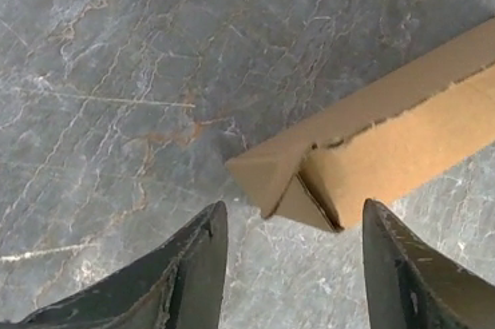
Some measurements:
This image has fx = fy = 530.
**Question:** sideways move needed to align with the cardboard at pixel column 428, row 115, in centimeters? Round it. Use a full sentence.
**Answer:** Laterally, the cardboard lies away from the gripper tips by 5 centimetres right.

